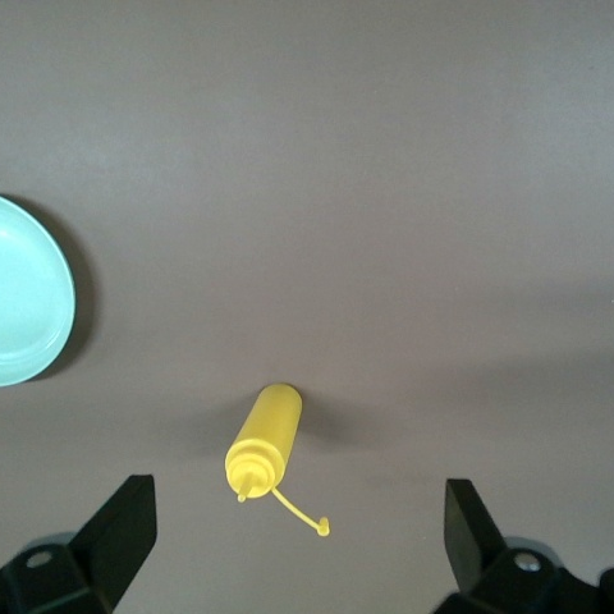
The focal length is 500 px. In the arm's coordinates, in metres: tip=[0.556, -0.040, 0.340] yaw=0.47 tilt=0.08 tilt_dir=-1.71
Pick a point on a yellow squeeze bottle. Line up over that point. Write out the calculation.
Yellow squeeze bottle: at (259, 454)
Spot straight below the gripper: (337, 308)
Gap right in the image ~ -0.057 m
Gap up in the image ~ -0.088 m
Image right, in the arm's axes = (cos(yaw), sin(yaw)) = (cos(0.47), sin(0.47)) = (0.892, 0.453)
Image up, in the arm's axes = (-sin(yaw), cos(yaw)) = (-0.453, 0.892)
Move = gap right * image right + gap up * image up = -0.057 * (0.892, 0.453) + (-0.088) * (-0.453, 0.892) = (-0.011, -0.104) m
Goal = tip + move = (0.556, -0.040) + (-0.011, -0.104) = (0.545, -0.144) m
Length of the move = sqrt((-0.011)**2 + (-0.104)**2) = 0.105 m
Lined up before moving (within 0.02 m)? 0.105 >= 0.02, so no
